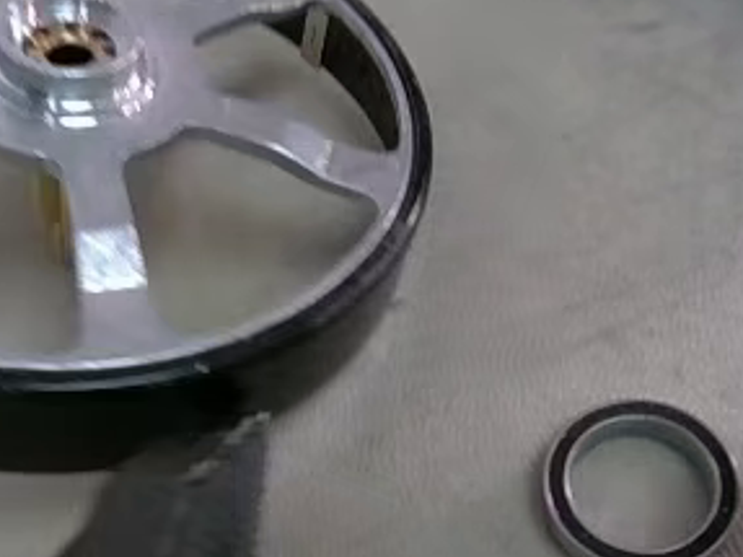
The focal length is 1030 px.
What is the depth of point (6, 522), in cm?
11.3
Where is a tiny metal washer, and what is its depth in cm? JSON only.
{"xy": [635, 418], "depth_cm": 11.6}
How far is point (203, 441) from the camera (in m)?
0.096
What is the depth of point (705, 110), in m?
0.146
